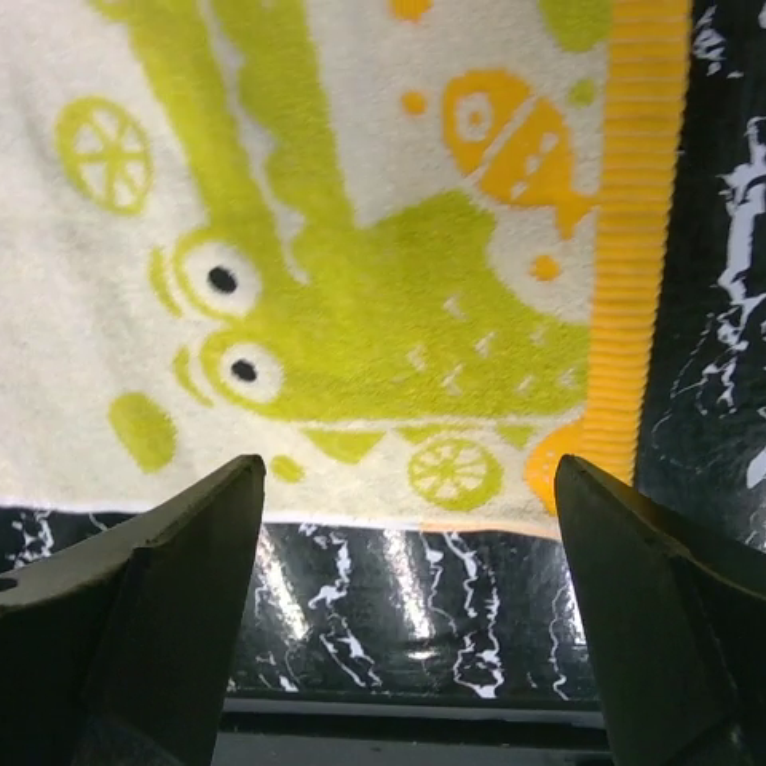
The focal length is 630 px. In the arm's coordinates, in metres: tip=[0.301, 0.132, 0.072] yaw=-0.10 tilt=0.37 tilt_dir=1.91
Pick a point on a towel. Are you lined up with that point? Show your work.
Towel: pixel (342, 240)
Where the gripper would land: (440, 353)
Gap right in the image ≈ -0.030 m
Gap up in the image ≈ 0.037 m
Image right, in the arm's axes = (cos(yaw), sin(yaw)) = (cos(-0.10), sin(-0.10)) = (0.995, -0.100)
Image up, in the arm's axes = (-sin(yaw), cos(yaw)) = (0.100, 0.995)
Move = gap right * image right + gap up * image up = -0.030 * (0.995, -0.100) + 0.037 * (0.100, 0.995) = (-0.026, 0.040) m
New position = tip + move = (0.301, 0.132) + (-0.026, 0.040) = (0.275, 0.172) m
Distance to move = sqrt((-0.026)^2 + 0.040^2) = 0.048 m
Lined up (within 0.02 m)? 0.048 >= 0.02, so no
